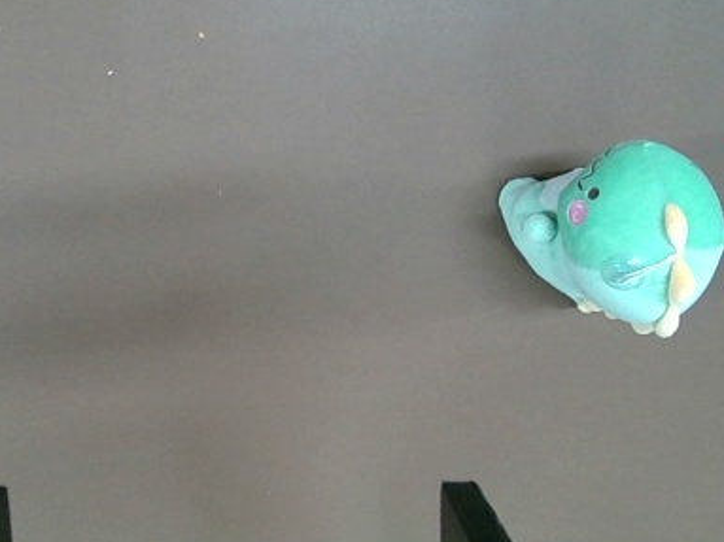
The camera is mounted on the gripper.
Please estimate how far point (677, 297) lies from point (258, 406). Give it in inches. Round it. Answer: From point (677, 297) to point (258, 406) it is 15 inches.
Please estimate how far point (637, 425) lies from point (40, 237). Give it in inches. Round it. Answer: From point (637, 425) to point (40, 237) it is 23 inches.
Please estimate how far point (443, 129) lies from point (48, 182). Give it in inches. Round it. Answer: From point (443, 129) to point (48, 182) it is 14 inches.
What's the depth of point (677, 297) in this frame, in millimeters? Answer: The camera sees point (677, 297) at a depth of 506 millimeters.
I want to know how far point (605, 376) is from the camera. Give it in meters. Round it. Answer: Point (605, 376) is at a depth of 0.72 meters.
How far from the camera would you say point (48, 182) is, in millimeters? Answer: Along the camera's viewing axis, point (48, 182) is 613 millimeters out.
